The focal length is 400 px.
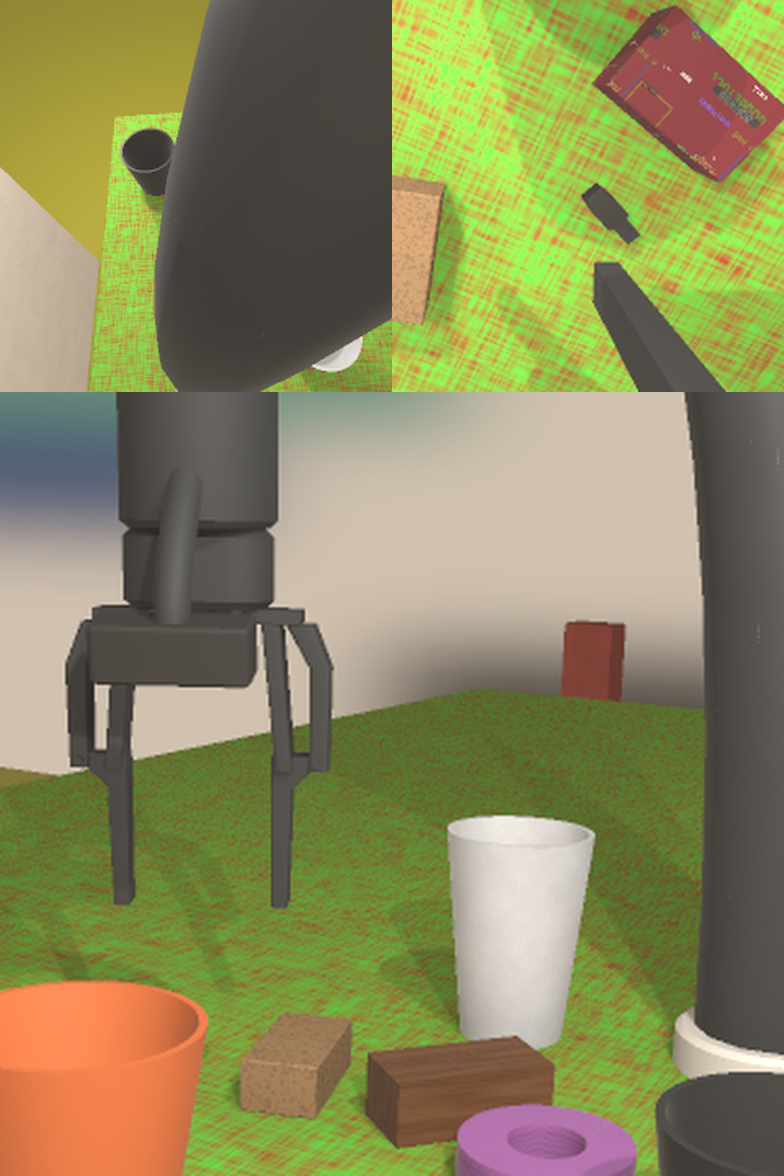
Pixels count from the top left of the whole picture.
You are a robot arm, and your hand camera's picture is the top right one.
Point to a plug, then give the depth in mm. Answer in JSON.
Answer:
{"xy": [609, 213], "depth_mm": 205}

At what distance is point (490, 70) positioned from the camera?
7.08 inches

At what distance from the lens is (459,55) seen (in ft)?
0.571

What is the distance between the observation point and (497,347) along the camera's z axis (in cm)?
22.5

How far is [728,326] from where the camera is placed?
0.253 m

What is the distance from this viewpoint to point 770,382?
10.64 inches

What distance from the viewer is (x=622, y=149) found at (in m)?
0.207

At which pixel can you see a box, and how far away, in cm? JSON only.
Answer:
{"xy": [399, 245], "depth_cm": 16.9}

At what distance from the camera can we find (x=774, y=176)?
23.1 cm

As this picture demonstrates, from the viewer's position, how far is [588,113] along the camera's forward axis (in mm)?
198
